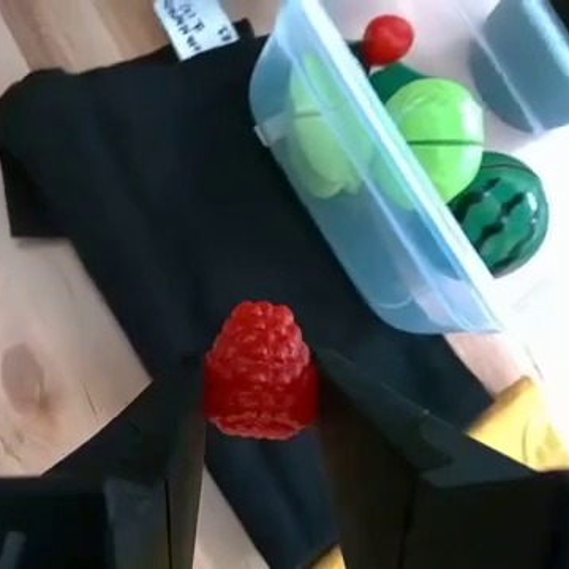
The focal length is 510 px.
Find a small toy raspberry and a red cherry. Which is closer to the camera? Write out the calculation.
Small toy raspberry: at (255, 372), depth ≈ 9.6 cm
Red cherry: at (386, 37), depth ≈ 25.8 cm
Depths: 9.6 < 25.8
Closer to the camera: small toy raspberry
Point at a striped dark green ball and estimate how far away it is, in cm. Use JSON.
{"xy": [497, 212], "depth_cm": 22.3}
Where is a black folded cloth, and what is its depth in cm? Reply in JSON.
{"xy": [157, 206], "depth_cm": 22.6}
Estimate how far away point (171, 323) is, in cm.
21.8
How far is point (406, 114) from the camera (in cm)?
20.0
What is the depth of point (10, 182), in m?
0.218
